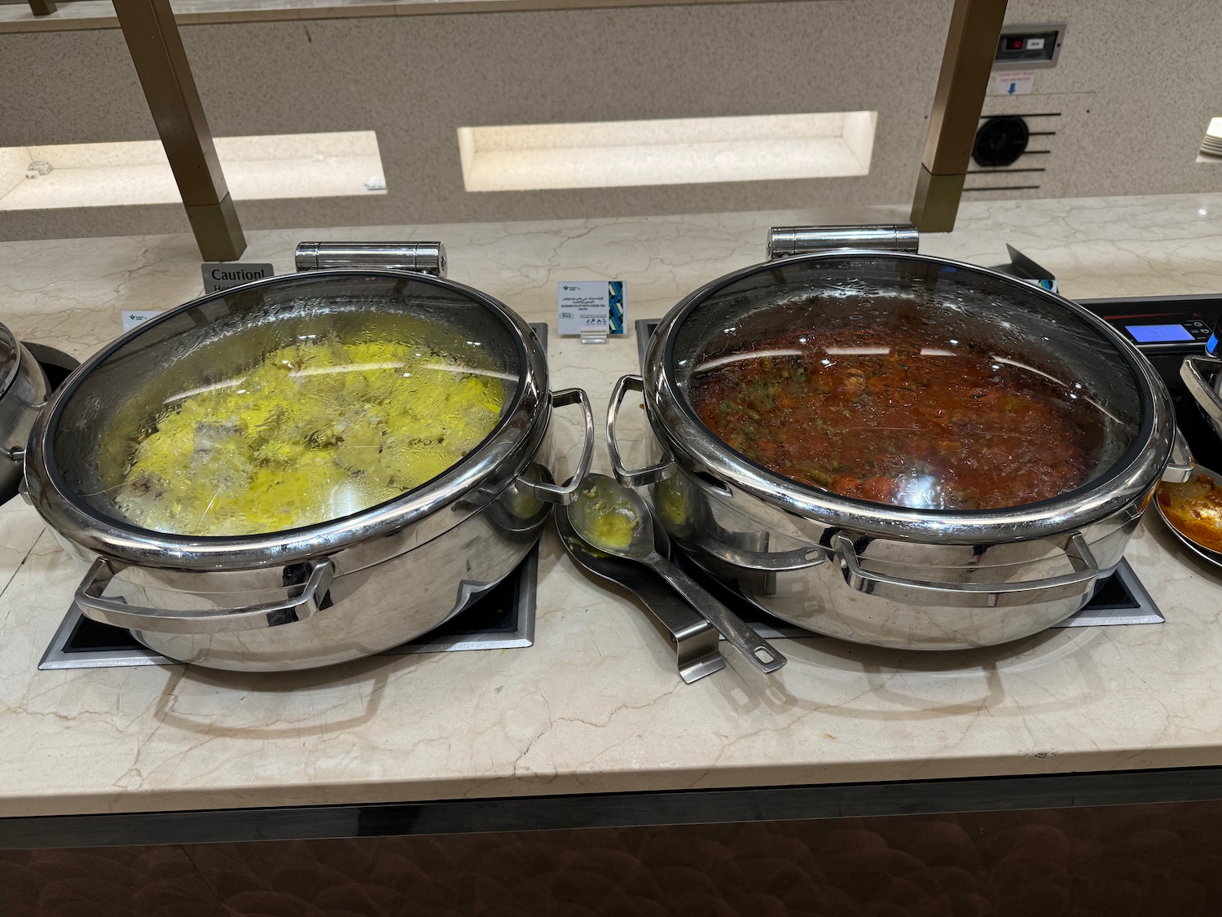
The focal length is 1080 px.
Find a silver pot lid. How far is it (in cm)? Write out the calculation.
Position in the image: (290, 417)
Endpoints: (29, 476), (539, 362)
Apparent size = √((539 − 29)² + (476 − 362)²) = 523 px
True size ≈ 42.9 cm
Distance from the camera = focal length × true size ÷ apparent size = 1080 × 42.9 ÷ 523 = 88.6 cm
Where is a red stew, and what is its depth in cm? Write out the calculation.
Position in the image: (899, 417)
Endpoints: (691, 388), (1097, 439)
Apparent size = √((1097 − 691)² + (439 − 388)²) = 409 px
True size ≈ 33.0 cm
Distance from the camera = focal length × true size ÷ apparent size = 1080 × 33.0 ÷ 409 = 87.1 cm
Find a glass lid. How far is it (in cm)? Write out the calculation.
Position in the image: (907, 381)
Endpoints: (669, 352), (1145, 415)
Apparent size = √((1145 − 669)² + (415 − 352)²) = 480 px
True size ≈ 40.0 cm
Distance from the camera = focal length × true size ÷ apparent size = 1080 × 40.0 ÷ 480 = 90.0 cm
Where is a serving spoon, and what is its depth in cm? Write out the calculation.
Position in the image: (635, 540)
Endpoints: (579, 489), (777, 667)
Apparent size = √((777 − 579)² + (667 − 489)²) = 266 px
True size ≈ 23.1 cm
Distance from the camera = focal length × true size ÷ apparent size = 1080 × 23.1 ÷ 266 = 93.8 cm
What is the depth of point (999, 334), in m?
0.944
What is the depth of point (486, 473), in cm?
81.8
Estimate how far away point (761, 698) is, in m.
0.832
